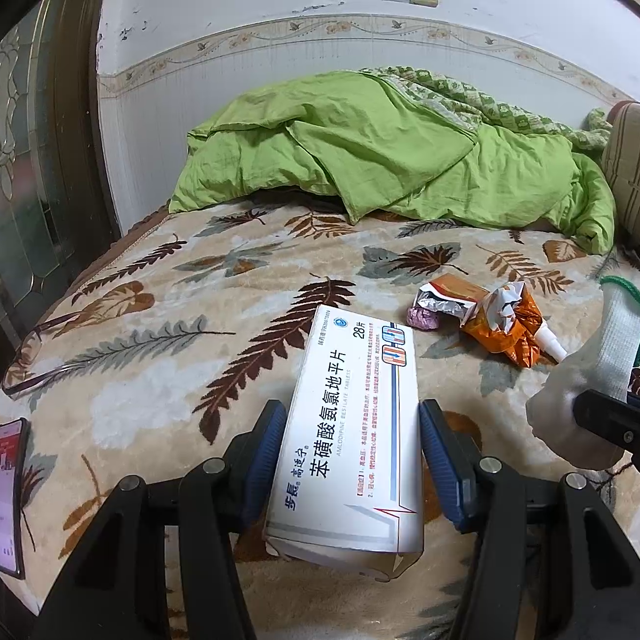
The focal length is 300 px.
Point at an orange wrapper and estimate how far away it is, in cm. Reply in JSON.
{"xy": [506, 319], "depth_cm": 23.3}
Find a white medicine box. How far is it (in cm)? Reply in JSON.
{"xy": [358, 418], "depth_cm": 10.7}
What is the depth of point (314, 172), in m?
0.49
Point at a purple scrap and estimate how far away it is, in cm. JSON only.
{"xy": [423, 319], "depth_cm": 28.6}
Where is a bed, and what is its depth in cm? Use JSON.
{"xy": [167, 374], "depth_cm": 22.8}
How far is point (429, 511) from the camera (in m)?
0.15
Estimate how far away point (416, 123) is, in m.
0.51
